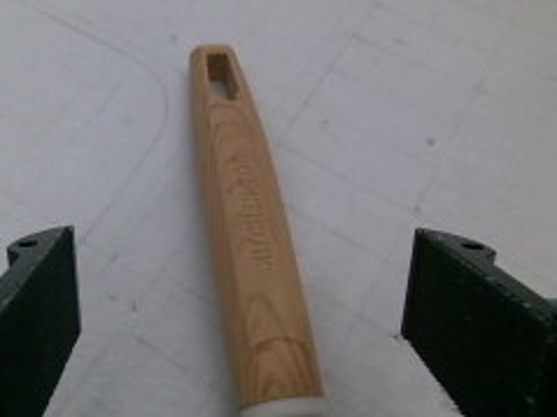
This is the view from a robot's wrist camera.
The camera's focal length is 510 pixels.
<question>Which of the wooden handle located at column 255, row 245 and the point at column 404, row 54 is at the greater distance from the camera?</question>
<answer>the point at column 404, row 54</answer>
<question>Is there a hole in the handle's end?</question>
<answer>Yes, there is a hole through the end of the handle.</answer>
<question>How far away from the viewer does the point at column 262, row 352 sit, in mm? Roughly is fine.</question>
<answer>118 mm</answer>
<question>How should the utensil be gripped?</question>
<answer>Close the jaws across the handle's sides.</answer>
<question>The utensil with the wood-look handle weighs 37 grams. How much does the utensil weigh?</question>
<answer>The utensil weighs 37 grams.</answer>
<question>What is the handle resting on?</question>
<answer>The handle is resting on a pale, marked surface.</answer>
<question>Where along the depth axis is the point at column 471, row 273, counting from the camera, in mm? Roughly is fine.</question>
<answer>89 mm</answer>
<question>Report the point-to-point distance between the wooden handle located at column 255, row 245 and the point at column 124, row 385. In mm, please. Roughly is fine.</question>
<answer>51 mm</answer>
